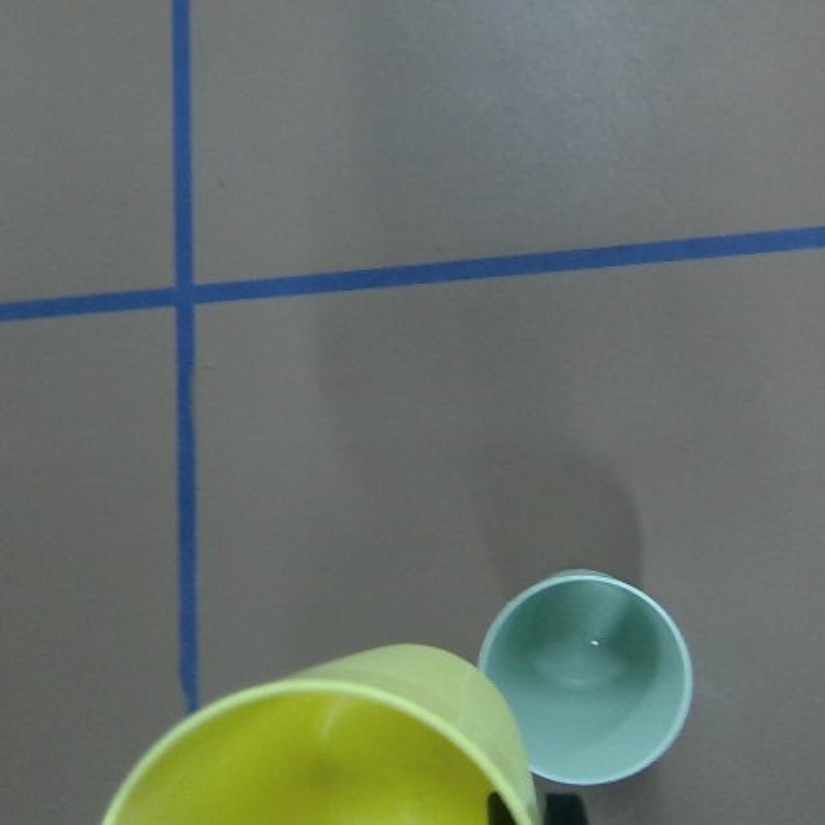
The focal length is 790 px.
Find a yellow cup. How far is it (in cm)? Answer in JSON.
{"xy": [385, 734], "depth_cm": 21.1}
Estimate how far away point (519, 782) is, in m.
0.160
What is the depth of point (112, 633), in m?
0.402
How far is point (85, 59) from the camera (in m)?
0.420
